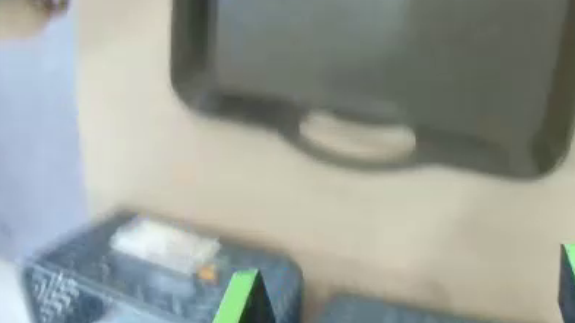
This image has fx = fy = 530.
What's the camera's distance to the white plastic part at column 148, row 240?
42.3 cm
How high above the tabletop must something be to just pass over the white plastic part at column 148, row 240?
6.3 cm
